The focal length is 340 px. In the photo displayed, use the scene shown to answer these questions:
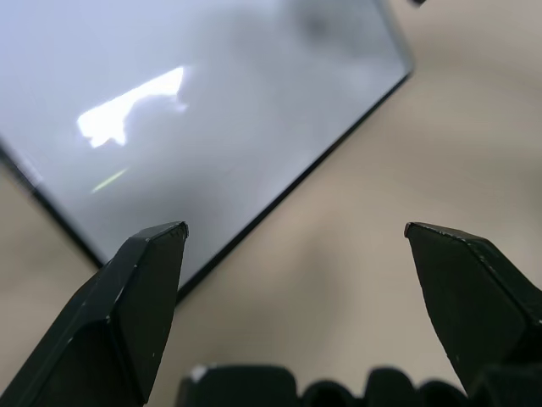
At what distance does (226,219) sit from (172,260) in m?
0.07

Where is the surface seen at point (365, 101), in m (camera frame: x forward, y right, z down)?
(0.233, 0.066, -0.073)

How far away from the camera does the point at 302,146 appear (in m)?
0.19

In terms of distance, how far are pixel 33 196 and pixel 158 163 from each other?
0.154ft

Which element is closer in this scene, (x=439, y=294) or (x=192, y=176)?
(x=439, y=294)

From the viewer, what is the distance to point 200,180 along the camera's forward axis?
5.99 inches

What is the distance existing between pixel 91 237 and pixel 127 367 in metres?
0.08

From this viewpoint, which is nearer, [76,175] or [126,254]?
[126,254]

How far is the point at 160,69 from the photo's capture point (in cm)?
14.7

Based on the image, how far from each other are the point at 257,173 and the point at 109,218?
0.07m

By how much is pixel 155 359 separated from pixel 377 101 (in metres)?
0.23

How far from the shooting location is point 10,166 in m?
0.11

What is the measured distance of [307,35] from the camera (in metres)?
0.20

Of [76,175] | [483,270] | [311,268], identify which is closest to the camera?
[483,270]

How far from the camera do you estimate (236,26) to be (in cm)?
17.2

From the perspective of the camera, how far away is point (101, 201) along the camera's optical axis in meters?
0.13

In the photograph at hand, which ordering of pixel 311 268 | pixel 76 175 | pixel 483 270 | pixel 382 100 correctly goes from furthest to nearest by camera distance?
pixel 382 100 > pixel 311 268 > pixel 76 175 > pixel 483 270

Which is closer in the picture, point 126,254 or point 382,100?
point 126,254

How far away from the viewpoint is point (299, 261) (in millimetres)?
167

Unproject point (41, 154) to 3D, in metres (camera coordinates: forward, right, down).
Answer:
(0.118, -0.082, -0.018)

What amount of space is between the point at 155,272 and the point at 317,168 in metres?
0.15

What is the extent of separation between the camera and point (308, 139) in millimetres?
194

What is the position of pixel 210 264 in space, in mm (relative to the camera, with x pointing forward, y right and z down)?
(153, -28, 27)
